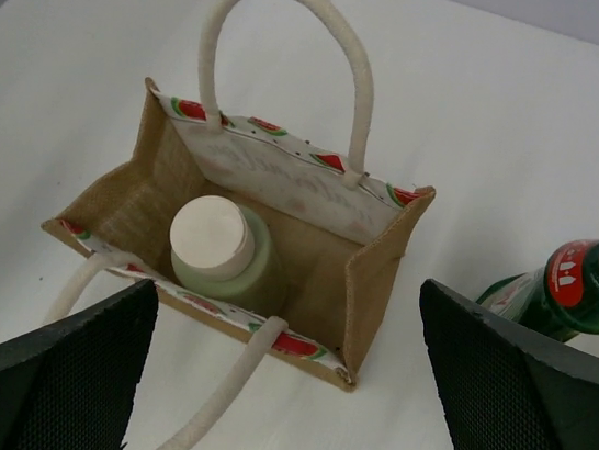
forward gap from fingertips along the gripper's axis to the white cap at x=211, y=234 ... 3.4 inches
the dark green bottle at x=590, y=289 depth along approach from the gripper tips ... 1.4 inches
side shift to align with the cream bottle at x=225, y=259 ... left 1.5 inches
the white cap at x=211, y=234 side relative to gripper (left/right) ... left
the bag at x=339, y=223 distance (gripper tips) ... 9.3 inches
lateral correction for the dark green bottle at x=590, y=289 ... right 6.1 inches
